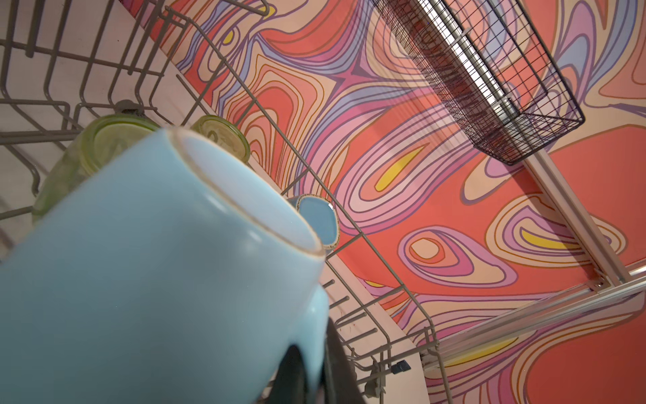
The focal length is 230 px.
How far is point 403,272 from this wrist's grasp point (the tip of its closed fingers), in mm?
588

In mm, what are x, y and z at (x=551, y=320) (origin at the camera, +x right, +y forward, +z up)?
(555, 516, -255)

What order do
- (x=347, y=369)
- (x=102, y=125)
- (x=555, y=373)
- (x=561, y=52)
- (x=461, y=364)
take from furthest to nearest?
1. (x=461, y=364)
2. (x=555, y=373)
3. (x=561, y=52)
4. (x=102, y=125)
5. (x=347, y=369)

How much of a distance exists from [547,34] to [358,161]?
395mm

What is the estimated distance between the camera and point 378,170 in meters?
0.547

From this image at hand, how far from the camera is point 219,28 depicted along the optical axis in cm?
52.4

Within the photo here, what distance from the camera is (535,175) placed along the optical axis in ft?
1.470

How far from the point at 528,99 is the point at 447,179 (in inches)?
7.68

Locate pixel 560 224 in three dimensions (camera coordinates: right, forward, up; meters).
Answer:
(0.547, 0.491, -0.047)

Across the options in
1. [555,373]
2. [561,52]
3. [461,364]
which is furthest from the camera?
[461,364]

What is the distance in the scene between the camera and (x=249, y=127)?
1.897 feet

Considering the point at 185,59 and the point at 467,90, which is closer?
the point at 467,90

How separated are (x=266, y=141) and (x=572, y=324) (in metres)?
0.795

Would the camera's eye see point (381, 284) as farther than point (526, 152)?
Yes

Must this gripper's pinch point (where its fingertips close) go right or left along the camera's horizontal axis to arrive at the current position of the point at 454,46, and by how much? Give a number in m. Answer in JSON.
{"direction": "right", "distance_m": 0.262}

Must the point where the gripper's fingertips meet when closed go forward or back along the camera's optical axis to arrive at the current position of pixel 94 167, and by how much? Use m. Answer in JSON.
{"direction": "forward", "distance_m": 0.036}

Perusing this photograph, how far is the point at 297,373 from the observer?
65 millimetres

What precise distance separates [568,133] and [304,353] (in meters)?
0.655

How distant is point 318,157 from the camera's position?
56.6 cm

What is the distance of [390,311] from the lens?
2.138 feet

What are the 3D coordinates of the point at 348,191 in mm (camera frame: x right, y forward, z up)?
(98, 577, 23)

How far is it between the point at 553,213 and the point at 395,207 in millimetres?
325

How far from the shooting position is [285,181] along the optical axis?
1.976 ft

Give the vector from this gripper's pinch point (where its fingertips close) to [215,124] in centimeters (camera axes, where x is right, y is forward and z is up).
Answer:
(-10.3, 15.6, 13.1)

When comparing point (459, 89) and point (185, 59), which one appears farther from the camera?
point (185, 59)

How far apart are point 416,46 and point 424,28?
0.029 meters

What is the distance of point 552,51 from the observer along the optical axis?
1.367 feet
